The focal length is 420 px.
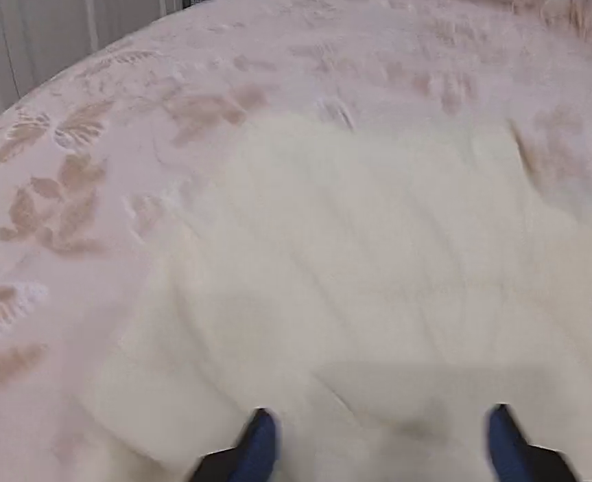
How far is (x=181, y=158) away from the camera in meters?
0.31

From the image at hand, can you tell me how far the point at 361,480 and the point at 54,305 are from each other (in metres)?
0.19

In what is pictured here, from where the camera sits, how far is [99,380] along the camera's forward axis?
0.480 ft

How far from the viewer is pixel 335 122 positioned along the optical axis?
36.0cm

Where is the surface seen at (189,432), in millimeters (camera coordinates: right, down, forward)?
(-40, 65, 136)

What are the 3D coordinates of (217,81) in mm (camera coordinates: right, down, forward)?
(-90, -172, 429)

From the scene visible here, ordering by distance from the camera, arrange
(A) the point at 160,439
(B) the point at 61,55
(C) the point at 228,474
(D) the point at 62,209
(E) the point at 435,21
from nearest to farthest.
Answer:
(C) the point at 228,474
(A) the point at 160,439
(D) the point at 62,209
(E) the point at 435,21
(B) the point at 61,55

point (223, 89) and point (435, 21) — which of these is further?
point (435, 21)

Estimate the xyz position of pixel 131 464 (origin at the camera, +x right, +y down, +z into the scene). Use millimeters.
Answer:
(-66, 80, 135)

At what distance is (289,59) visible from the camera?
48.2cm

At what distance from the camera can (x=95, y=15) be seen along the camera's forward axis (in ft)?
3.72

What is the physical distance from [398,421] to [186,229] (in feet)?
0.42

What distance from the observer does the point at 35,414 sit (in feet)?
0.54

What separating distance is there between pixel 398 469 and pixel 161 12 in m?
1.75

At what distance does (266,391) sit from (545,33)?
3.417ft

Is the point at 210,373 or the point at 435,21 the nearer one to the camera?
the point at 210,373

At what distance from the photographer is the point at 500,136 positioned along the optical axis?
0.948ft

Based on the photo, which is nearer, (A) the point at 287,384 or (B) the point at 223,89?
(A) the point at 287,384

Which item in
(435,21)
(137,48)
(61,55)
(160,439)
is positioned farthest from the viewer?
(61,55)

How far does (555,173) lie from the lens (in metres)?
0.32

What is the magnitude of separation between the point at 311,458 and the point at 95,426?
0.10 meters

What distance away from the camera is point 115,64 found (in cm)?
48.6

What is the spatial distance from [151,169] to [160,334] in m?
0.18
